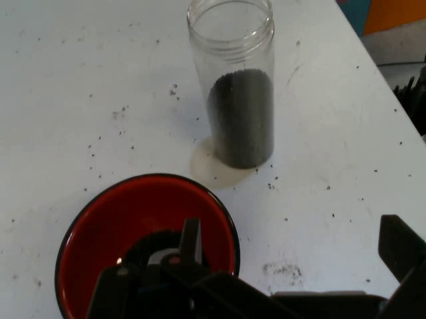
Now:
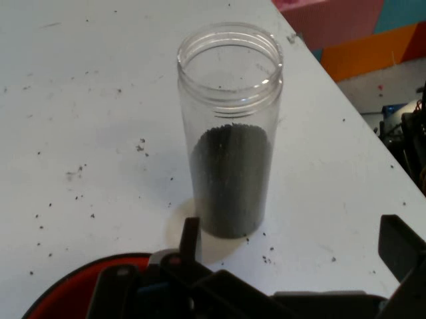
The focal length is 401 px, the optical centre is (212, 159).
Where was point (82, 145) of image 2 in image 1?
[125, 89]
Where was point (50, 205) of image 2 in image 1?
[99, 138]
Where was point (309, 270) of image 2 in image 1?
[307, 196]
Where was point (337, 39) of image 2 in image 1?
out of view
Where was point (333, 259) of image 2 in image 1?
[328, 187]
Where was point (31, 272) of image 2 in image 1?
[85, 189]
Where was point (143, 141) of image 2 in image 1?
[175, 86]
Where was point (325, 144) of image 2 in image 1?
[336, 90]
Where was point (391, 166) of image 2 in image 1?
[395, 110]
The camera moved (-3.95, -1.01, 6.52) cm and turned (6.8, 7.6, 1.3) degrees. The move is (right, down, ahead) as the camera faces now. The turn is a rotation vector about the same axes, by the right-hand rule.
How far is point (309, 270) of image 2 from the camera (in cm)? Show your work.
Same point in image 1: (307, 196)
Lens distortion: small
With the camera's turn undone = (307, 196) rotated by (-6.8, -7.6, -1.3) degrees = (255, 242)
Parallax in x = 255 - 309 = -54 px
Pixels from centre = 255 - 212 = 43 px
Depth = (focal length × move right - pixels from centre × move ahead) / parallax = (401 × (-3.95) - 43 × 6.52) / (-54) = (-1583.95 - 280.36) / (-54) = -1864.31 / (-54) = 34.5 cm
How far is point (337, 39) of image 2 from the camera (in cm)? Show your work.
Same point in image 1: out of view, so can't triangulate
Depth ≈ 110.9 cm
